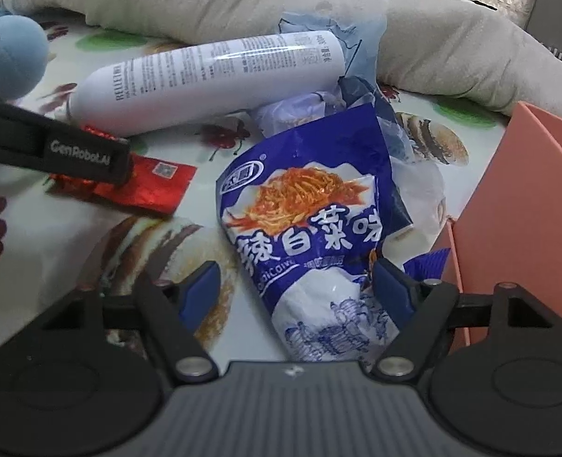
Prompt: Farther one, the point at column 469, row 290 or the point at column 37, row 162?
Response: point at column 469, row 290

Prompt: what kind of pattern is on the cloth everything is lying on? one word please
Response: floral

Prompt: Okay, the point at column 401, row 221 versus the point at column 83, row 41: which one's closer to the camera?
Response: point at column 401, row 221

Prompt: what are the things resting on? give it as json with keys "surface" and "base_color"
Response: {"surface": "patterned cloth", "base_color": "white"}

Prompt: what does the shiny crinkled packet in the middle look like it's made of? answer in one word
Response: plastic

